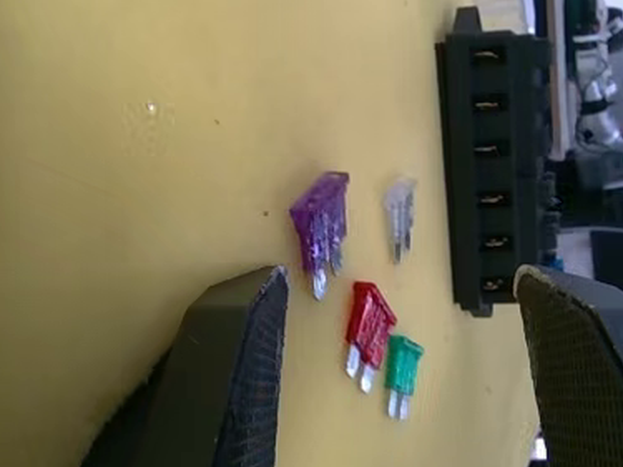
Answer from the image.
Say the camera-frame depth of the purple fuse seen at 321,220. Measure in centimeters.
12 cm
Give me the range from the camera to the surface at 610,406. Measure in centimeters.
7 cm
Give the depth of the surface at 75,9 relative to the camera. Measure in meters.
0.08 m
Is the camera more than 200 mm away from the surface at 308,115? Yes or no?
no
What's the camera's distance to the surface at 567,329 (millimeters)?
79 mm
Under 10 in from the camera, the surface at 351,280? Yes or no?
yes
